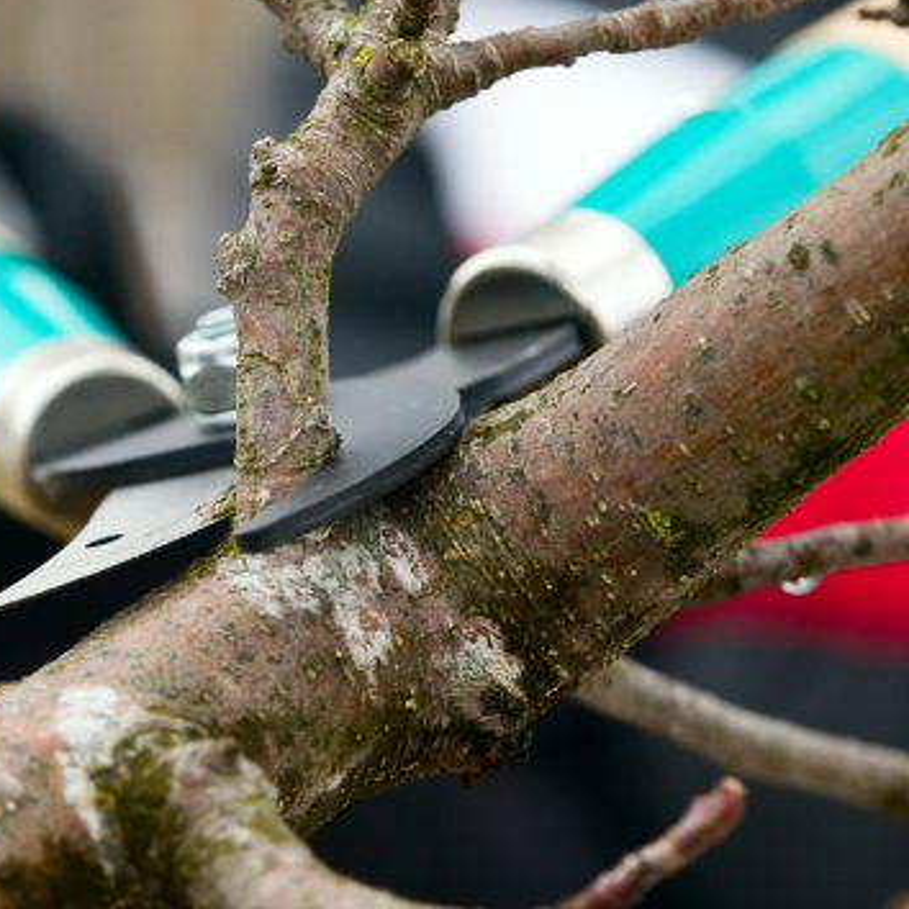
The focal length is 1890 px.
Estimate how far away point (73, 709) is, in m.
0.250
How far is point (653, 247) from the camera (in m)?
0.339
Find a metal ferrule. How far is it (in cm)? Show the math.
Pixel: (558, 281)
Endpoints: (440, 306), (661, 263)
Size in the image = sqrt((661 - 440)^2 + (306 - 263)^2) = 225 px
Actual size: about 4.0 cm
Depth = focal length * actual size / size in the image = 1890 * 4.0 / 225 = 33.6 cm
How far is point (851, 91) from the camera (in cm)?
35.0
